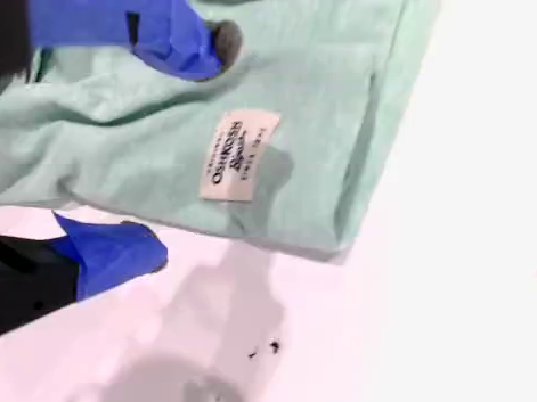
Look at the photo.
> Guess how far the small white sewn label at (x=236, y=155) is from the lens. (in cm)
13.9
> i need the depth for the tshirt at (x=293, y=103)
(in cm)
13.3
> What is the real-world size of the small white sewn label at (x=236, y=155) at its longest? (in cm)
2.9
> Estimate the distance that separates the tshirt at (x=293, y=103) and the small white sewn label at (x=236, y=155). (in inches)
0.8
